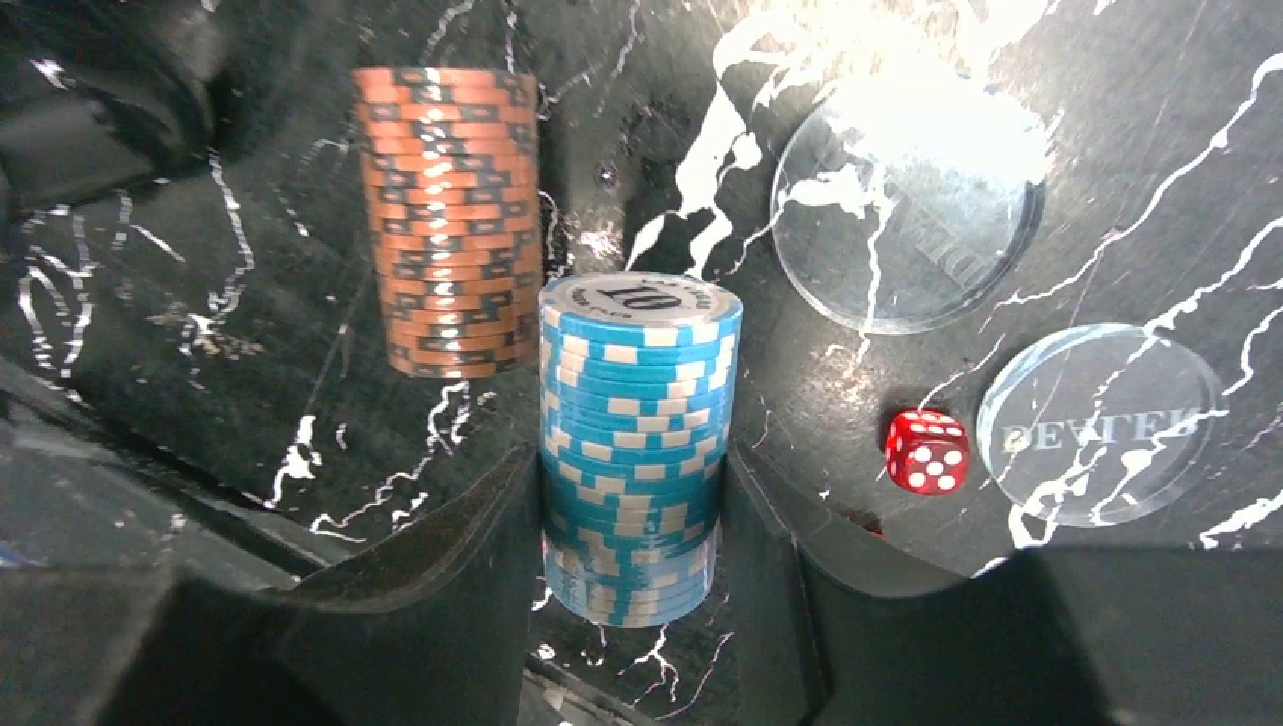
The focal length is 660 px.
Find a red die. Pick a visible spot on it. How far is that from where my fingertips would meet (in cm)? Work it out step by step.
Where the fingertips would meet: pixel (634, 454), depth: about 14.9 cm
Red die: pixel (928, 449), depth: about 17.1 cm
Ahead = object depth - fingertip depth = 17.1 - 14.9 = 2.2 cm
Right of the fingertips: about 7.7 cm
Down from the fingertips: about 0.2 cm
Straight-line distance = sqrt(ahead^2 + right^2 + down^2) = sqrt(2.2^2 + 7.7^2 + 0.2^2) = 8.0 cm
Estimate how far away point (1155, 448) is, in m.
0.18
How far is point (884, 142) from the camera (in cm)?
15.9
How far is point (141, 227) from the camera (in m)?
0.19
